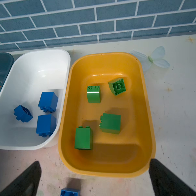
The span of the yellow tub at pixel (147, 118) along its longest direction is 24.4 cm.
The yellow tub at pixel (147, 118) measures 16.5 cm across.
The yellow tub at pixel (147, 118) has a depth from the camera of 20.0 cm.
